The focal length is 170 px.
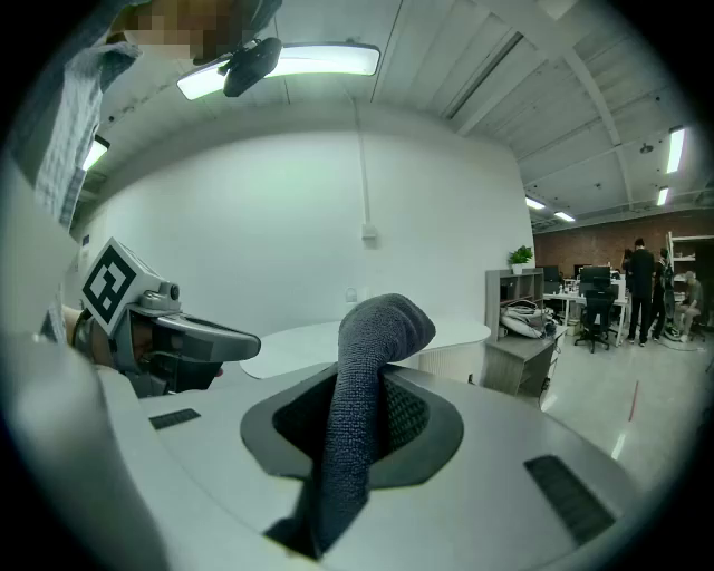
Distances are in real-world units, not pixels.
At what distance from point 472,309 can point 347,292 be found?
1.07m

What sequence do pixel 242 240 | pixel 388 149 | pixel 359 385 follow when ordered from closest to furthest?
pixel 359 385 → pixel 242 240 → pixel 388 149

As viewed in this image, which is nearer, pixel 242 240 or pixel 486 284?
pixel 242 240

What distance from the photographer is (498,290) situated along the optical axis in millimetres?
1132

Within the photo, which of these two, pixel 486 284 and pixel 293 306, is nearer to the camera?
pixel 293 306

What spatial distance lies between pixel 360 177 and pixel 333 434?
1297 millimetres

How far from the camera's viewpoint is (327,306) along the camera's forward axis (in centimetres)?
107.2

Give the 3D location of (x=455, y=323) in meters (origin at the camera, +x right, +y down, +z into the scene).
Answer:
(0.555, 0.234, 0.864)

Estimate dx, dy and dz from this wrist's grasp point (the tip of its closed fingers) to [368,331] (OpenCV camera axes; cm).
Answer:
(1.4, -2.3, -0.5)

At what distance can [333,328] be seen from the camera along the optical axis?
952 mm

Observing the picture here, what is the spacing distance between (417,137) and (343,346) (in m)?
1.73

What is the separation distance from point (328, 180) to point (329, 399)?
1245mm

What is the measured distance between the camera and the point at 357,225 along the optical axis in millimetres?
1084

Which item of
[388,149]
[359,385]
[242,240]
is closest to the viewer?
[359,385]

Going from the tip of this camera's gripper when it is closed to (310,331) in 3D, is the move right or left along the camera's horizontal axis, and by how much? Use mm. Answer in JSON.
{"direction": "left", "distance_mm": 259}

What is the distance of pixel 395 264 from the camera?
113.5 centimetres

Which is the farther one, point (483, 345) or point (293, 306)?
point (483, 345)

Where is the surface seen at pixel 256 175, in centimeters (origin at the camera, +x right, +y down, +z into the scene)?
(-72.0, -75.8, 96.2)

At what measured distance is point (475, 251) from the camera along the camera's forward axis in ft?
4.07

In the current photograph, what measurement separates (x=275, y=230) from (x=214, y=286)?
0.58m

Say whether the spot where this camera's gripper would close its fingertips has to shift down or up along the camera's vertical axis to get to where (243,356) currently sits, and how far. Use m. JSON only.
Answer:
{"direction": "down", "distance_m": 0.025}

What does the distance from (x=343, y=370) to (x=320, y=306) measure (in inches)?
39.73

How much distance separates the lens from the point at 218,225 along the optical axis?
3.081 ft

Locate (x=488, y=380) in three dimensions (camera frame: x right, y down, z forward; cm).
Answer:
(120.6, 91.1, 119.9)

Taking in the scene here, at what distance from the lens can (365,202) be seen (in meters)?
1.08

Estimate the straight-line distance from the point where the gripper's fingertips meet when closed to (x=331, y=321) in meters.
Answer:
1.01

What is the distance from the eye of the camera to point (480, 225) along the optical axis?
1244 mm
